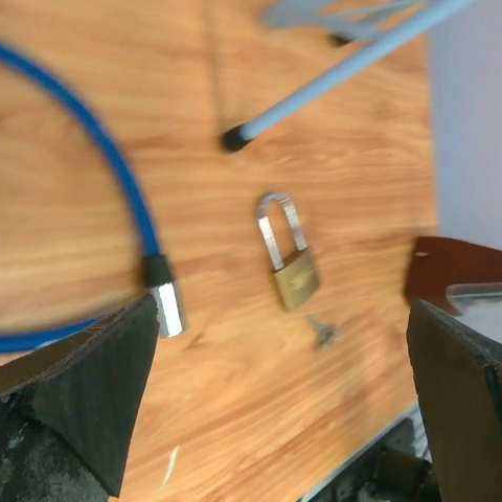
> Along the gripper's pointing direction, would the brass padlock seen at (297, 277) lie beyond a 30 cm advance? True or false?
False.
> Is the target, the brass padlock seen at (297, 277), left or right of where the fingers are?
Right.
